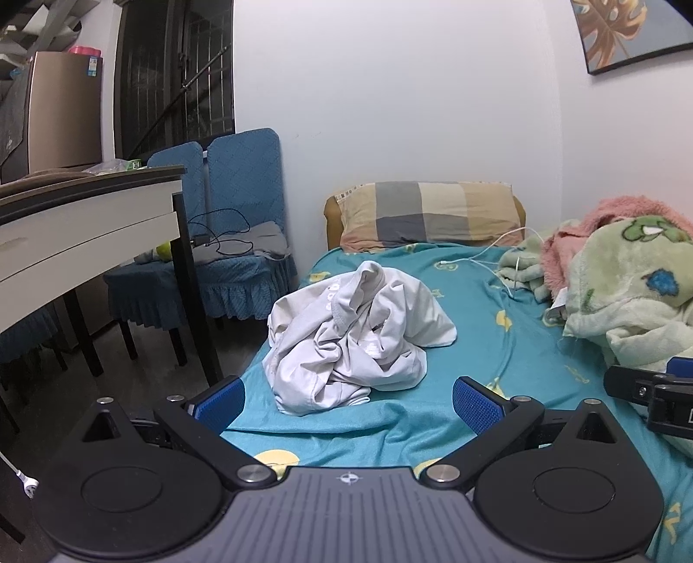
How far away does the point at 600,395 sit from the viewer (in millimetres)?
387

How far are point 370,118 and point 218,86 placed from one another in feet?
2.723

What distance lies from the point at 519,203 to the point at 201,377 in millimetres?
1513

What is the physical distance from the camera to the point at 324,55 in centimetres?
115.2

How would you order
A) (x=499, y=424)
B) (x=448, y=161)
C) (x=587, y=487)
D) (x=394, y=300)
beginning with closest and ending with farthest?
(x=587, y=487) < (x=499, y=424) < (x=394, y=300) < (x=448, y=161)

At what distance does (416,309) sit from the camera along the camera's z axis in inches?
18.96

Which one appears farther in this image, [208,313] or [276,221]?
[276,221]

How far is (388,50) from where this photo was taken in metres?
1.112

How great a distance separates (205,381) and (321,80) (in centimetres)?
138.1

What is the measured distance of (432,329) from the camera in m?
0.516

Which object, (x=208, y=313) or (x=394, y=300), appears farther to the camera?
(x=208, y=313)

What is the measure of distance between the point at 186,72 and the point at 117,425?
2.003 meters

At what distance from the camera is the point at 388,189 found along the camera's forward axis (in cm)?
120.4

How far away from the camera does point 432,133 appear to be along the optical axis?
1.237 meters

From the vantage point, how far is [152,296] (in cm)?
112.7

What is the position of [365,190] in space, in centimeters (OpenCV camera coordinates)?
(6.3, -44.2, 123.5)

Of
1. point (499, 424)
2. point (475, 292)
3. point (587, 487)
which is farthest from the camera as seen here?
point (475, 292)

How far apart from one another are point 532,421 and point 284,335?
0.418 m

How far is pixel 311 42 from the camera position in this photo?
1126 millimetres

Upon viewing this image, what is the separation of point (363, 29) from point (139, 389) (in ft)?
6.082

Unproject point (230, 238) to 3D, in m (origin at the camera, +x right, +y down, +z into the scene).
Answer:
(-0.515, -0.274, 1.319)

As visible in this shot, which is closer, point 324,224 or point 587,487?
point 587,487

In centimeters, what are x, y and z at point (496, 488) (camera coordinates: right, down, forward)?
(2.9, 3.7, 5.2)
